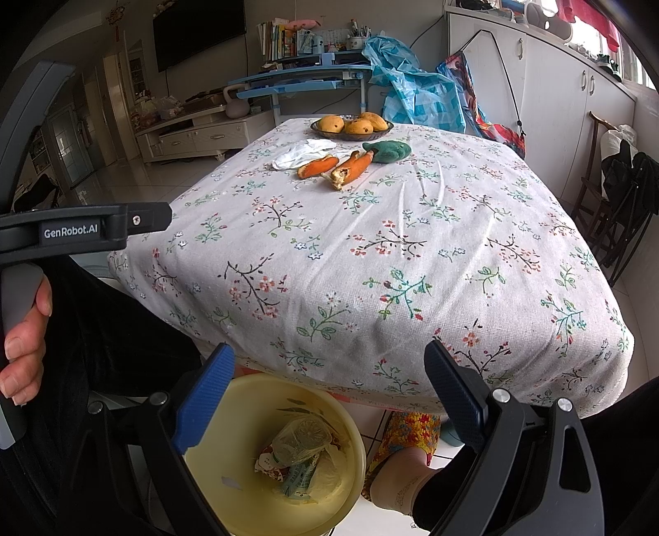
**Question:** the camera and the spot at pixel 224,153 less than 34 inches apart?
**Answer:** no

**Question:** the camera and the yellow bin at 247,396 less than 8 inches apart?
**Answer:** no

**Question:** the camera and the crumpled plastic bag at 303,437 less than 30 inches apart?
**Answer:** yes

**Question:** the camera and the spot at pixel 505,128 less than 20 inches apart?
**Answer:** no

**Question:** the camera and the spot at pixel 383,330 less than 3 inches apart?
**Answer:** no

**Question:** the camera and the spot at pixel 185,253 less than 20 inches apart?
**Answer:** yes

